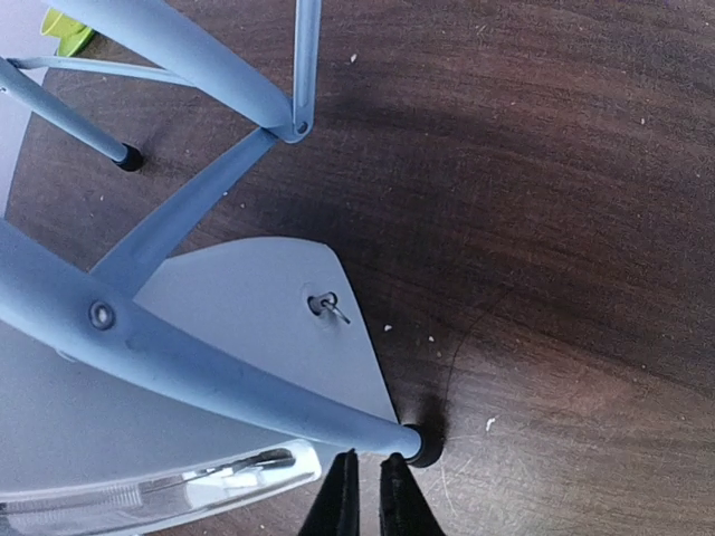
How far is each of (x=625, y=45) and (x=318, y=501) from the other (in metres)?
0.232

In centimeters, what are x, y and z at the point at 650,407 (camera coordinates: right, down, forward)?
(13.1, 6.5, 13.0)

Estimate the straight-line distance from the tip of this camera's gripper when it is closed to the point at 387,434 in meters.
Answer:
0.032

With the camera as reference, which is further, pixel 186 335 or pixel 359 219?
pixel 359 219

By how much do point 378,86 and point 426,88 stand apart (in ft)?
0.089

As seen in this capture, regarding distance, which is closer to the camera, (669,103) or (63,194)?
(669,103)

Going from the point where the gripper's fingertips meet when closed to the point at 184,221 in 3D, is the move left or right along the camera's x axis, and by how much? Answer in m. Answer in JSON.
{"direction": "left", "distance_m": 0.053}

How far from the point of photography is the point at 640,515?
0.405 ft

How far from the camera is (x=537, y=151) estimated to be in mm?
159

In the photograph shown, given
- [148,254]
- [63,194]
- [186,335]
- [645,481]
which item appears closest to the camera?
[186,335]

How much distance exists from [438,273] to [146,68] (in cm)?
16.8

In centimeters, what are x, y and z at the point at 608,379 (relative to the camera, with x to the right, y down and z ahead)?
(10.9, 5.1, 14.0)

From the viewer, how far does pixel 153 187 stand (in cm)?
25.3

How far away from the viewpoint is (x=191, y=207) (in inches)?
4.12

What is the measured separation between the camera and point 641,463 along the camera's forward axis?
128mm

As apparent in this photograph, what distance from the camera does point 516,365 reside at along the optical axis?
0.512 ft

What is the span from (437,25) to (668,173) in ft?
0.473

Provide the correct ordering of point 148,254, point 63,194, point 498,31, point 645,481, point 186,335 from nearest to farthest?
1. point 186,335
2. point 148,254
3. point 645,481
4. point 498,31
5. point 63,194

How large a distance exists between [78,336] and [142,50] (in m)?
0.097

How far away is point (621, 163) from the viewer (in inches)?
5.64

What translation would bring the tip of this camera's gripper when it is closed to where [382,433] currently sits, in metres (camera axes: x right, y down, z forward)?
(0.005, 0.003, 0.028)

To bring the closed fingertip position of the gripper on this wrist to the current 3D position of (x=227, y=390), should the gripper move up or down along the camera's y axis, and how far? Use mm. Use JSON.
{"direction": "up", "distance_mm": 29}

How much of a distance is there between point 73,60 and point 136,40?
0.074m

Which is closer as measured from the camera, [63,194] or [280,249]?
[280,249]

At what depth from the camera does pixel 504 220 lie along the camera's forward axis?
0.163 metres

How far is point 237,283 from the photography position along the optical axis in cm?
14.3

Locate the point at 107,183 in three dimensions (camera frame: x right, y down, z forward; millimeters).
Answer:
(-228, -73, 281)
